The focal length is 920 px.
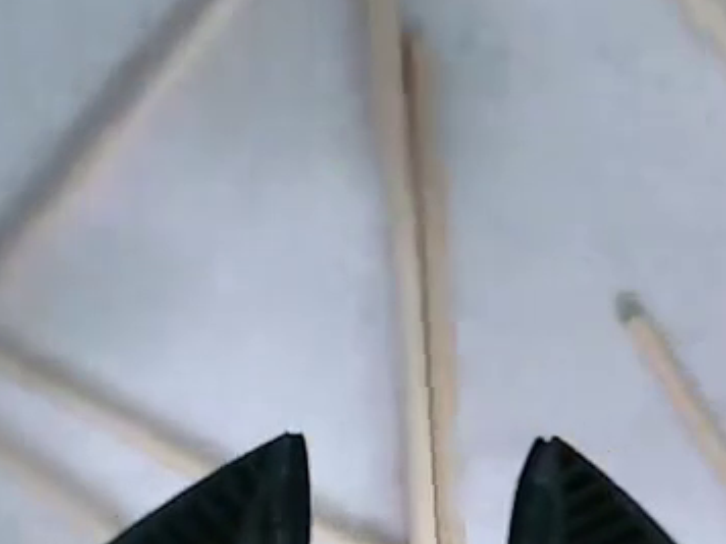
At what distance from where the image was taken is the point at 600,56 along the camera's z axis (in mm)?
185

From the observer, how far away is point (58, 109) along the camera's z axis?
0.550 feet

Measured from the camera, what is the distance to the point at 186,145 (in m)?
0.173

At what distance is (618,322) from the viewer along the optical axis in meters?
0.191

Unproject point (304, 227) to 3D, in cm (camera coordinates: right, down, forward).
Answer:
(-1.1, -0.9, 17.8)

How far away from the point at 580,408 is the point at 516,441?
0.048ft

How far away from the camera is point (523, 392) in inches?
7.44

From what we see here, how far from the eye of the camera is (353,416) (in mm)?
183

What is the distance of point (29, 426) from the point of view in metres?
0.172

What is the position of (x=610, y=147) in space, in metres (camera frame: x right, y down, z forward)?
(0.049, -0.024, 0.187)

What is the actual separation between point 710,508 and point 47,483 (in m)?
0.137

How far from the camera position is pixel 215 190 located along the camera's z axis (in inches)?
6.87

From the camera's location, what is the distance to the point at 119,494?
0.580 ft

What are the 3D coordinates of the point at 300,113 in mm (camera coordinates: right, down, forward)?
(-12, -30, 176)

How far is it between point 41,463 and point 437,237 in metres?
0.088

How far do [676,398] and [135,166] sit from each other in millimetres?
118

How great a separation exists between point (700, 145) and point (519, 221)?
40mm
